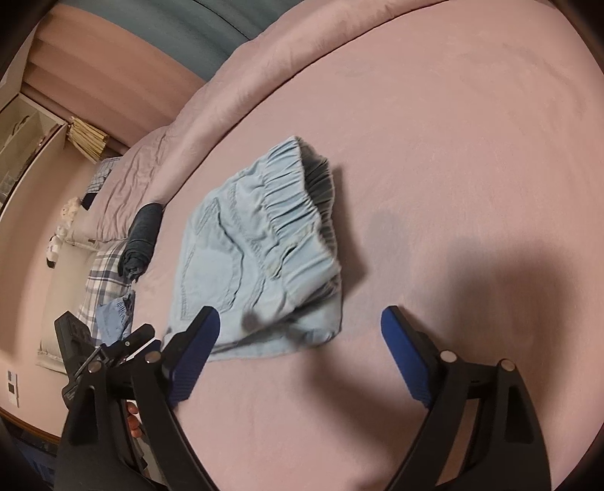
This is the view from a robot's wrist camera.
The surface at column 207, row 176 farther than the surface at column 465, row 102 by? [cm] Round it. 34 centimeters
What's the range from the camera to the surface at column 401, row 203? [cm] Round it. 13 centimeters
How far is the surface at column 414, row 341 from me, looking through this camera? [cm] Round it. 8 centimeters
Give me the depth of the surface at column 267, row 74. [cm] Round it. 37 centimeters
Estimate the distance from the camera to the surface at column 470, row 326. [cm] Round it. 8 centimeters
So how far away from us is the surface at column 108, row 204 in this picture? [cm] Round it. 82 centimeters
